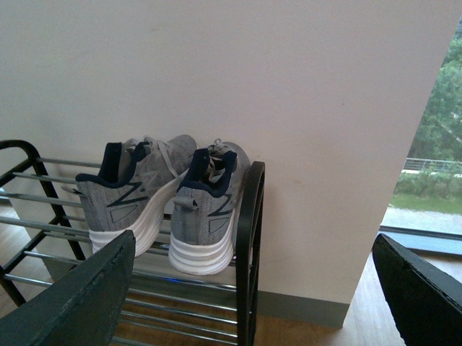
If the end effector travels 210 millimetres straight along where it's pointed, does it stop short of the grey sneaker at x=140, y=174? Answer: yes
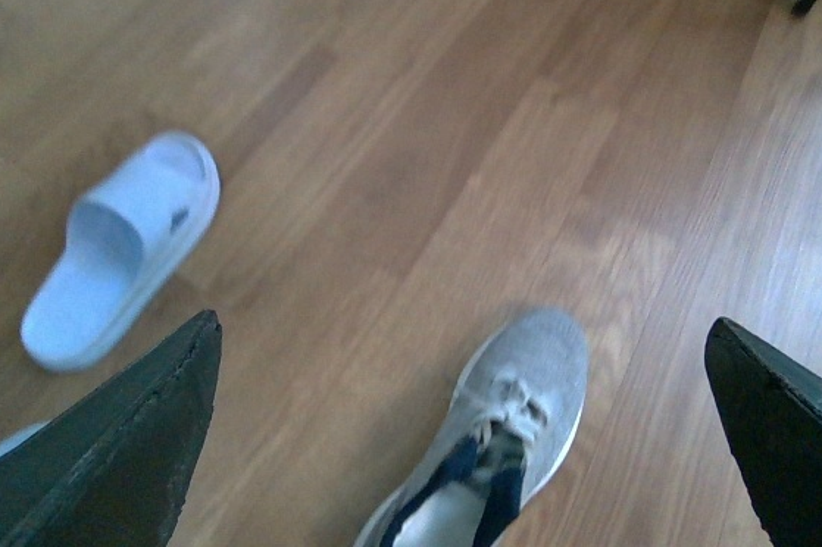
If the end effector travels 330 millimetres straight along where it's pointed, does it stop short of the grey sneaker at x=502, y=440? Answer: no
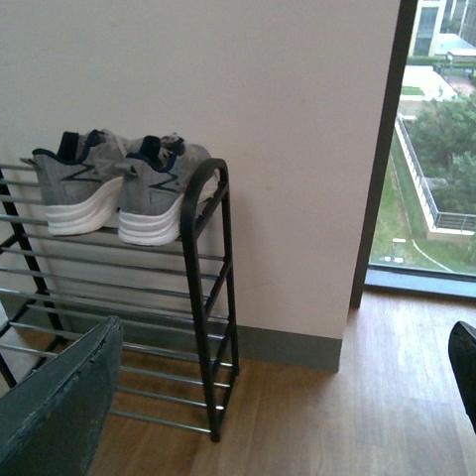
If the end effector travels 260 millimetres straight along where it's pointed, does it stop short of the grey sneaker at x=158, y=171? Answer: yes
